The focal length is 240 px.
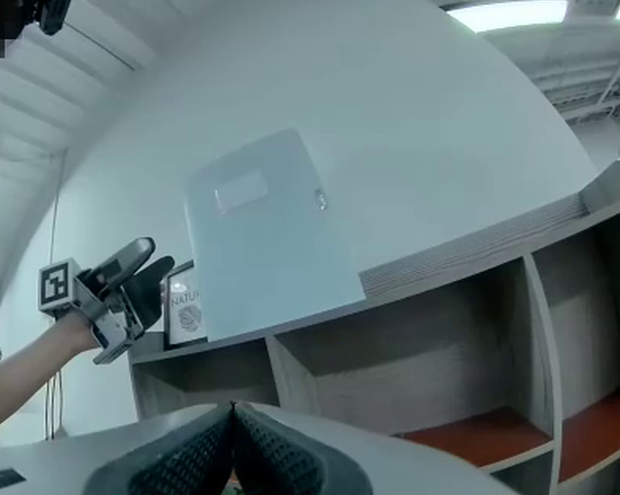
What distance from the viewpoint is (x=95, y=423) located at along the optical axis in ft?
1.558

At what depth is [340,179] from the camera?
18.11 inches

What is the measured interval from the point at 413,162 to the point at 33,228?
7.968ft

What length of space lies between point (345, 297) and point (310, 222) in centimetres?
11.9

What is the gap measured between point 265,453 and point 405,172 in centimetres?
45.4

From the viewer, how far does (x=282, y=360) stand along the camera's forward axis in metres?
0.279

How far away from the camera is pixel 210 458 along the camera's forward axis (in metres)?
0.065

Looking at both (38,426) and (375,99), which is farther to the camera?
(38,426)

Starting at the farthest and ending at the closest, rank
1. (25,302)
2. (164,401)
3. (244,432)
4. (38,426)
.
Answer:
(25,302) → (38,426) → (164,401) → (244,432)

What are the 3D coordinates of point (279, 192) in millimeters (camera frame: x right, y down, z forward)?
(-46, -88, 381)

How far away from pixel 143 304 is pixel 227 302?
0.128 meters

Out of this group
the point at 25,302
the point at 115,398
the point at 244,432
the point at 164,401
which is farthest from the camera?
the point at 25,302

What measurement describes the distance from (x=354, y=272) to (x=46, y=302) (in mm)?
418

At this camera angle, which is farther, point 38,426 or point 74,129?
point 74,129

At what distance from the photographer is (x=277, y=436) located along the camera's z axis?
6.8cm

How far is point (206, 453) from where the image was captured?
6.3cm

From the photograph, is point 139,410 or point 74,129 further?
point 74,129

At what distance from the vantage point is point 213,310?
0.344 m

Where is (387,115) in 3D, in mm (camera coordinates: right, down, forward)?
(161, -260, 467)

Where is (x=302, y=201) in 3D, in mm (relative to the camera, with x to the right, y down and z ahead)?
(-10, -69, 370)

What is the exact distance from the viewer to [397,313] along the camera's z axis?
37.1 centimetres

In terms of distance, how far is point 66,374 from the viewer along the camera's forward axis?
58.7 cm

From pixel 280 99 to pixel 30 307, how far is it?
1.955 meters
